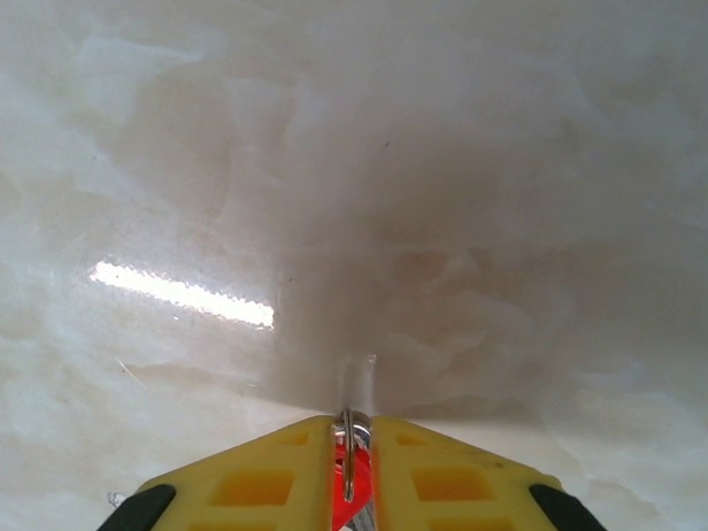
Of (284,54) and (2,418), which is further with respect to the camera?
(2,418)

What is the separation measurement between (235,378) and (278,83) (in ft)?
0.204

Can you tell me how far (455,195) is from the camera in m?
0.081

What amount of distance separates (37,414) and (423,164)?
0.109 m

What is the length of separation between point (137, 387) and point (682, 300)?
0.378 feet

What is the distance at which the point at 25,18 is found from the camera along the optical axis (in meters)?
0.076

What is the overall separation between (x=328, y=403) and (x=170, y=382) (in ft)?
0.119

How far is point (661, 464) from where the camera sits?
9.9 centimetres

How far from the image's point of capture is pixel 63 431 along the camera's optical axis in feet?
0.362

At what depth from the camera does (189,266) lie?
91mm

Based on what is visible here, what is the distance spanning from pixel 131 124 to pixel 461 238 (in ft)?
0.208

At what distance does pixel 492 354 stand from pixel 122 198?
0.079 m

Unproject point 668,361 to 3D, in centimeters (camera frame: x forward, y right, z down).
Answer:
(9.0, 6.3, 1.9)

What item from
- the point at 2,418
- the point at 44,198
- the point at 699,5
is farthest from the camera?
the point at 2,418

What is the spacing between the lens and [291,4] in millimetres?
72

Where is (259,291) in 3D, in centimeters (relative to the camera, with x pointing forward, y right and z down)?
(9.1, -1.9, 0.5)

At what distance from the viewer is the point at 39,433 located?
0.111 meters

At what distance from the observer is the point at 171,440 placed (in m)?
0.108

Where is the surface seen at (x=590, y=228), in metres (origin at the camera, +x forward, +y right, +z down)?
(0.081, 0.042, -0.007)

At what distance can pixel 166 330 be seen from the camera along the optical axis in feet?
0.317

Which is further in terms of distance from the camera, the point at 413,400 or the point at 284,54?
the point at 413,400

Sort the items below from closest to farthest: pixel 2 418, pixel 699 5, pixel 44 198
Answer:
pixel 699 5, pixel 44 198, pixel 2 418
